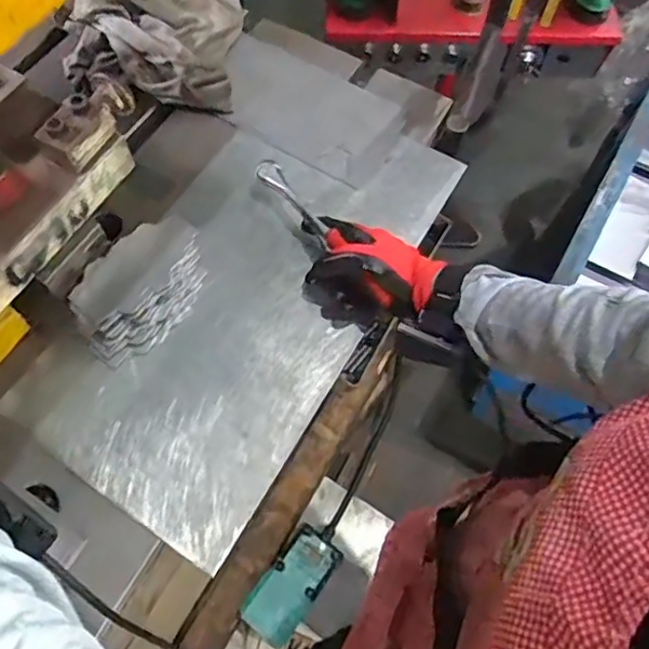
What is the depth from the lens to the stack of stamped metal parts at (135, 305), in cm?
62.1
